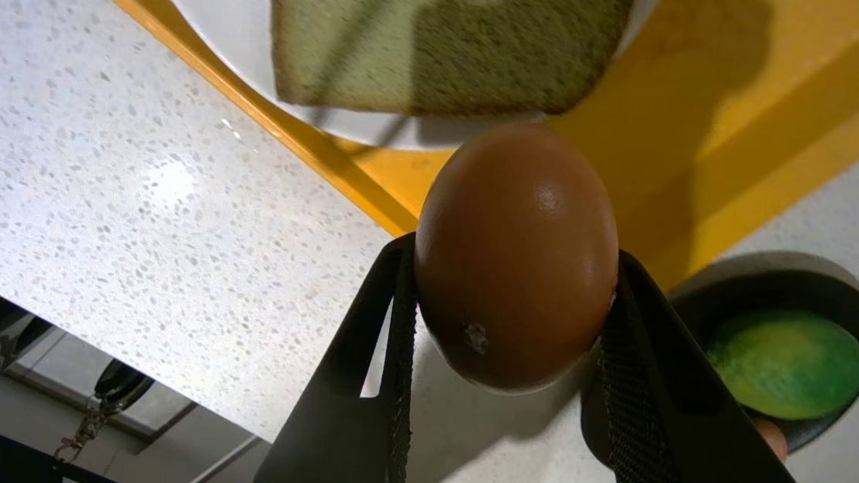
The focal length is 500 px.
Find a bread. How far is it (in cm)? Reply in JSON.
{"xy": [408, 56], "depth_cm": 19.2}
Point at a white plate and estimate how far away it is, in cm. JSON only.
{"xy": [222, 24], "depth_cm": 19.2}
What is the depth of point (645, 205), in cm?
26.9
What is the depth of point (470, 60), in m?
0.194
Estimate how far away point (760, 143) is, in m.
0.242
